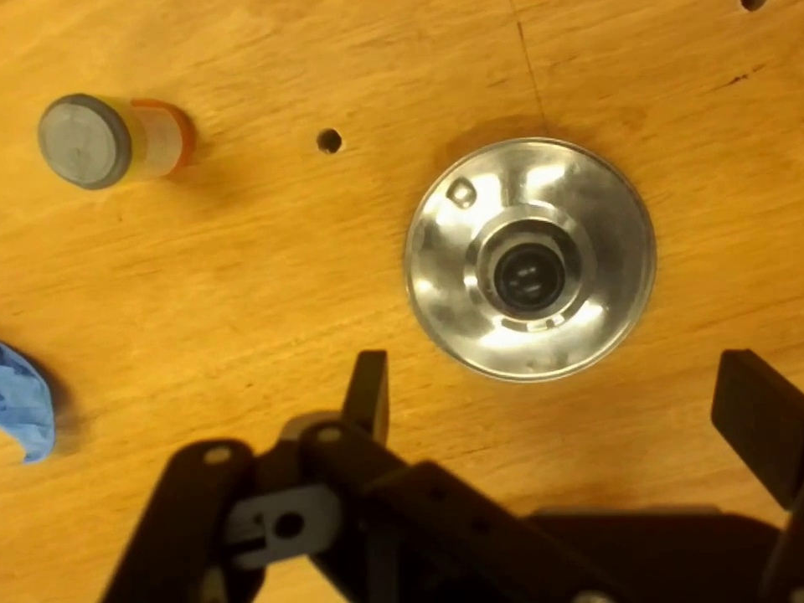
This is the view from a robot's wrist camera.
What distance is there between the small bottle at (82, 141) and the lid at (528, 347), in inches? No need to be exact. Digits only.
7
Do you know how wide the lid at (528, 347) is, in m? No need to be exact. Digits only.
0.09
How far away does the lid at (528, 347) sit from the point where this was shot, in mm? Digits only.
238
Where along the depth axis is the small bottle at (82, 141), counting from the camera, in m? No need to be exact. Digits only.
0.19
